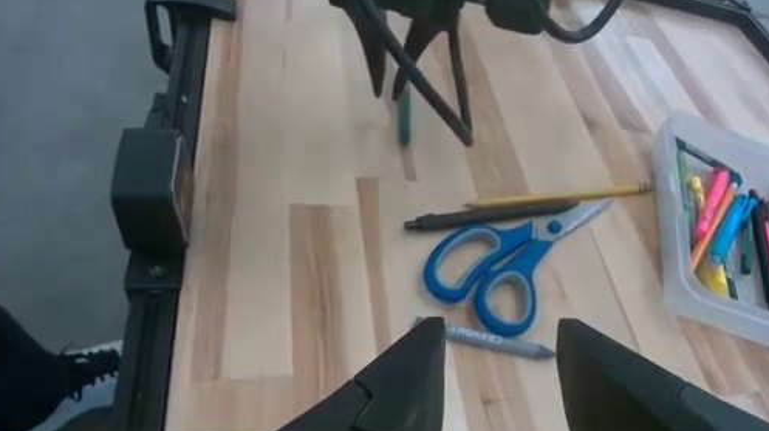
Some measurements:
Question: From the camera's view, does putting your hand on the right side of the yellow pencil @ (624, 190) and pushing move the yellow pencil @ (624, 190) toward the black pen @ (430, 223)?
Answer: yes

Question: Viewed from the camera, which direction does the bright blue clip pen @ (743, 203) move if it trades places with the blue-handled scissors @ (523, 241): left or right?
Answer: left

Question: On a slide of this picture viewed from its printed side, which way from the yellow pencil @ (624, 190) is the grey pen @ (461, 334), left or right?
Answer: left

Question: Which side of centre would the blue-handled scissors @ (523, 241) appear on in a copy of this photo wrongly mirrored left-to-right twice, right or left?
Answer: right

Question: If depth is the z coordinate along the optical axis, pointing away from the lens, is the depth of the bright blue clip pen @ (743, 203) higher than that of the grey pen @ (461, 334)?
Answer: yes

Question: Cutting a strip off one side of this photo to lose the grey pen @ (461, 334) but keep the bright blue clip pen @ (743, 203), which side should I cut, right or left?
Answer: left

